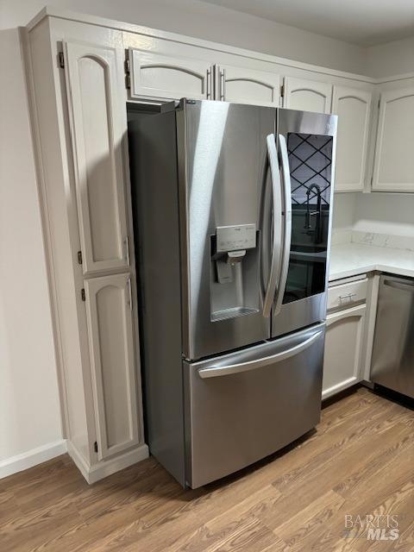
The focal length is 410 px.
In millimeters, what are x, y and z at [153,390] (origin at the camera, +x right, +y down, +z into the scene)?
(-270, 573, 2055)

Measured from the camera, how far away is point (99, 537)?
1.72 m

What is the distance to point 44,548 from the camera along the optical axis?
1684mm

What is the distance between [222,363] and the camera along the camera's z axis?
5.87ft

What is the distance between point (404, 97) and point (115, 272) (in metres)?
2.18

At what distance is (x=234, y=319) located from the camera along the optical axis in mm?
1790

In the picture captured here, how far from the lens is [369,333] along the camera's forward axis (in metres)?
2.69

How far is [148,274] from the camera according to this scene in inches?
75.4

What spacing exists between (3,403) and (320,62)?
287cm

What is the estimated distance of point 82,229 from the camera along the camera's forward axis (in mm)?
1729

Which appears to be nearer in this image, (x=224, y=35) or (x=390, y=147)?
(x=224, y=35)

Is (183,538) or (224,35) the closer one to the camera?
(183,538)

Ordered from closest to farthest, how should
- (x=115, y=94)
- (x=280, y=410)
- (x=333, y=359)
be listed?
1. (x=115, y=94)
2. (x=280, y=410)
3. (x=333, y=359)

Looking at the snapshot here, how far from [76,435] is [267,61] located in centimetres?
218

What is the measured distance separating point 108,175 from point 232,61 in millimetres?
854

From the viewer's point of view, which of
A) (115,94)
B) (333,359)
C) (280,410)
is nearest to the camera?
(115,94)

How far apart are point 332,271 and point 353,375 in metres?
0.78

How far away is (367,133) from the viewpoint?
2.83 meters

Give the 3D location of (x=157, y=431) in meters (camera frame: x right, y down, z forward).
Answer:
(-0.25, 0.79, 2.08)

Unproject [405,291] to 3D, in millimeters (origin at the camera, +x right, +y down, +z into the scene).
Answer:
(1195, 91, 2463)

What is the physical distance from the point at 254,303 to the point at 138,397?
78cm

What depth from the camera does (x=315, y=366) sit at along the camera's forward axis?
2.20 meters

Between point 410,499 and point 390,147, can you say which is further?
point 390,147
